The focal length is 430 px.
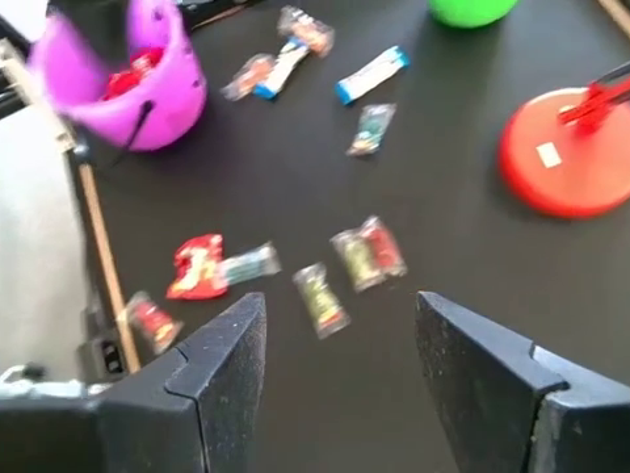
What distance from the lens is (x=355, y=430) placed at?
44.0 cm

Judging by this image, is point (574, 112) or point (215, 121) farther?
point (215, 121)

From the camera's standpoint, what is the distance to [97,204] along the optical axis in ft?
1.86

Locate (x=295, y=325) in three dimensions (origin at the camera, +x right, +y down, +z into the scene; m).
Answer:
(-0.022, 0.100, 0.480)

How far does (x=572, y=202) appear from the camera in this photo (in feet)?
1.47

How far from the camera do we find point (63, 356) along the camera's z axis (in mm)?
1385

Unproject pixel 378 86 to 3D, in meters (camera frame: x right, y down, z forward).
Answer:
(0.082, -0.195, 0.552)

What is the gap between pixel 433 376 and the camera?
0.10m

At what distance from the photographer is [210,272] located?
19.71 inches

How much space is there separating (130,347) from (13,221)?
1.44 m

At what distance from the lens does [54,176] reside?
5.266 feet

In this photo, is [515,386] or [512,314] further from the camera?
[512,314]

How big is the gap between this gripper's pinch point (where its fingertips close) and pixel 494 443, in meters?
0.05

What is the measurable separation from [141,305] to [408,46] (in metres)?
0.48

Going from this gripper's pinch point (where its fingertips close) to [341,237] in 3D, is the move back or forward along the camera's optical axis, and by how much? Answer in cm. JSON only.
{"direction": "forward", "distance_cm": 38.7}

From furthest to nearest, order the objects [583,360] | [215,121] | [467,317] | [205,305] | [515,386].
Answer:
[215,121] → [205,305] → [583,360] → [467,317] → [515,386]

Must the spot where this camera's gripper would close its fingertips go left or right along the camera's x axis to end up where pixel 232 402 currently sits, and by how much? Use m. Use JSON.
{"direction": "left", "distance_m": 0.023}

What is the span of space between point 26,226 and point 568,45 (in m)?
1.75

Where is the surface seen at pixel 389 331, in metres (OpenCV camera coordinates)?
(0.080, 0.103, 0.464)

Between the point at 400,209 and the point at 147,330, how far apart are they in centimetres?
33.1

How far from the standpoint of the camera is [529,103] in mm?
487

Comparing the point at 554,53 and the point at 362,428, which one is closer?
the point at 362,428

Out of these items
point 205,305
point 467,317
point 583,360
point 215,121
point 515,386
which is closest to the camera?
point 515,386

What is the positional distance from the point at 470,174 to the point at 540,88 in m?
0.14

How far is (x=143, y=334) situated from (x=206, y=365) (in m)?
0.48

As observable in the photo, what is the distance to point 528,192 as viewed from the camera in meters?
0.47

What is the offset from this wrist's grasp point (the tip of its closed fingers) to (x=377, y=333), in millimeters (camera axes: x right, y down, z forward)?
(59, 87, 356)
